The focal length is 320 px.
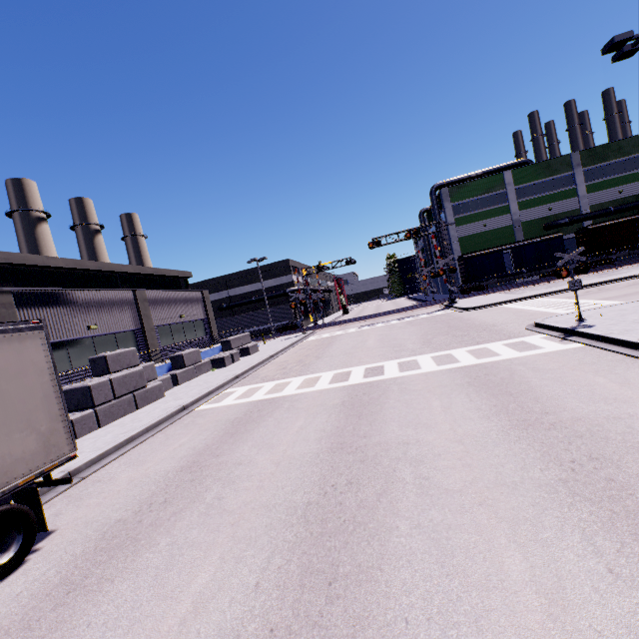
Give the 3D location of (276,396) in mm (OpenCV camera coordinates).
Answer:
(-1709, 3044, 12570)

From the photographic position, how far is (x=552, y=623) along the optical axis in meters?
2.78

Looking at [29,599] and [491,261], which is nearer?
[29,599]

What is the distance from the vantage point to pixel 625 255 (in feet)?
120

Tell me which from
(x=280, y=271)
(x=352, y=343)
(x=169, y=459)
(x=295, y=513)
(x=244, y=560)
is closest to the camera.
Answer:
(x=244, y=560)

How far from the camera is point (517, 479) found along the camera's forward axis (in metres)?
4.71

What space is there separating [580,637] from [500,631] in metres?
0.60

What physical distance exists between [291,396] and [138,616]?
8.38 metres

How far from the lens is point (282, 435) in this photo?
8.42m

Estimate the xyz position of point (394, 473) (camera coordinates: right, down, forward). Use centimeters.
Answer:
(131, 268, 556)

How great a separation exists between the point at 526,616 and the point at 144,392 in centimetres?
1595

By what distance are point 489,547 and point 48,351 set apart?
8036mm

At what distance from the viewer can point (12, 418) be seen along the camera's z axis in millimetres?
5523

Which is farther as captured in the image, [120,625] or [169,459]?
[169,459]

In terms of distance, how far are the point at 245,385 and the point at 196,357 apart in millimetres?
6980

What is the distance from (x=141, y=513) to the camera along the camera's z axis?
609 cm

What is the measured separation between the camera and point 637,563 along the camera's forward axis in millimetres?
3129

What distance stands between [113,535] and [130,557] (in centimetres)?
98

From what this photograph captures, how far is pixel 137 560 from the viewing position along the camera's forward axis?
15.7 ft

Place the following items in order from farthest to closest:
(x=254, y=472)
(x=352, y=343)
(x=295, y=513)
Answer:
(x=352, y=343) → (x=254, y=472) → (x=295, y=513)

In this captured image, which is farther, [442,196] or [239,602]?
[442,196]

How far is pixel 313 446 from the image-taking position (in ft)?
24.1

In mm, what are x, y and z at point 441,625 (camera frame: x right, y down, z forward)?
(1133, 2836, 2961)
